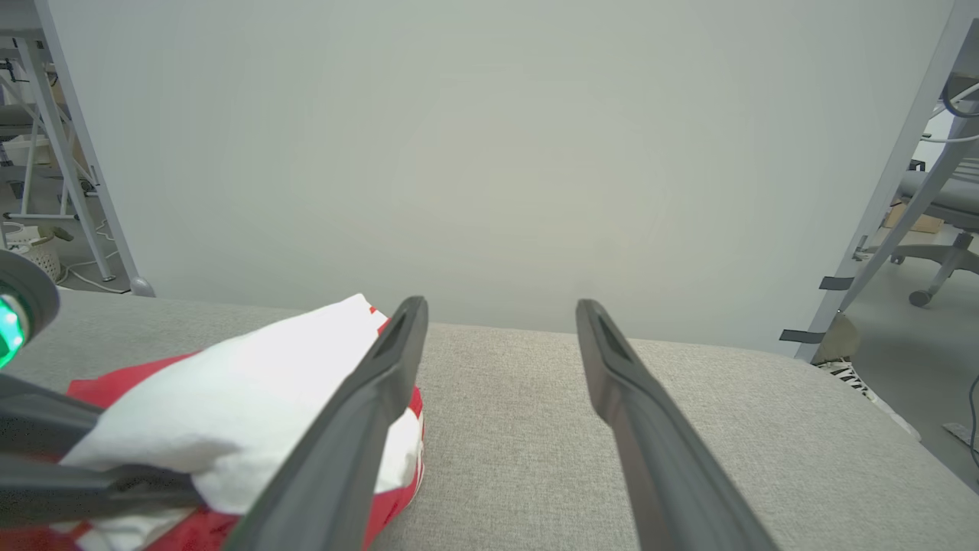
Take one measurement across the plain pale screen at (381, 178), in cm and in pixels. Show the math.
True size ≈ 117.1 cm
Endpoints: (106, 178), (878, 178)
Apparent size = 878 − 106 = 772 px
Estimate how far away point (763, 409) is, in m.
0.31
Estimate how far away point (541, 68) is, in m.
0.46
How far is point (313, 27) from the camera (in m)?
0.47
